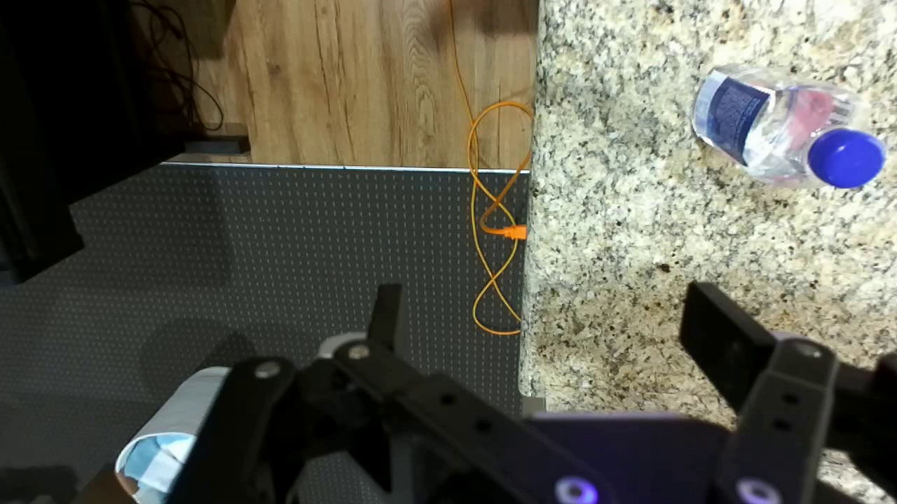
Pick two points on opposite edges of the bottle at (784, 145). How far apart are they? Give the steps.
Physical size ≈ 6.4 cm
Opposite edges: (774, 185), (803, 79)
Apparent size = √((803 - 774)² + (185 - 79)²) = 110 px
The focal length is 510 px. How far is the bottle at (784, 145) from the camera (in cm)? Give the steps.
Distance = focal length × physical size / apparent size = 510 × 6.4 / 110 = 29.7 cm
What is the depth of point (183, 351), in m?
1.774
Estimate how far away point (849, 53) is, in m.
0.410
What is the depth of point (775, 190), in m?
0.463
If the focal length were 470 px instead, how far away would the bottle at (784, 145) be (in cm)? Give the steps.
Distance = focal length × physical size / apparent size = 470 × 6.4 / 110 = 27.3 cm
